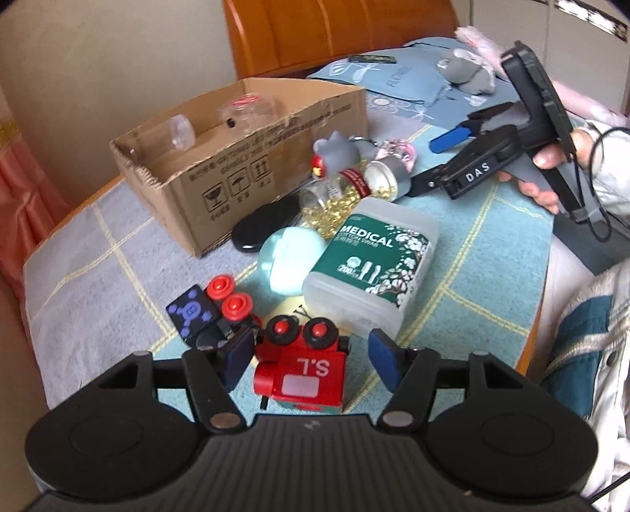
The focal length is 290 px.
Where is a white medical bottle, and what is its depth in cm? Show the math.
Location: (370, 271)
Edges: (328, 245), (417, 287)
Span in pixels = √((417 − 328)² + (287 − 245)²) = 98 px
Actual span ≈ 6.0 cm
Distance = focal length × actual span / span in pixels = 290 × 6.0 / 98 = 17.8 cm
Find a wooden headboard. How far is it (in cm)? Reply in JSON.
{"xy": [276, 38], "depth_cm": 73.3}
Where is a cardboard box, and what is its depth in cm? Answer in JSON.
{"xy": [200, 191], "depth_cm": 20.7}
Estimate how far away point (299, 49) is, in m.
0.809
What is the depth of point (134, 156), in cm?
34.1
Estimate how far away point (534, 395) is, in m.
0.058
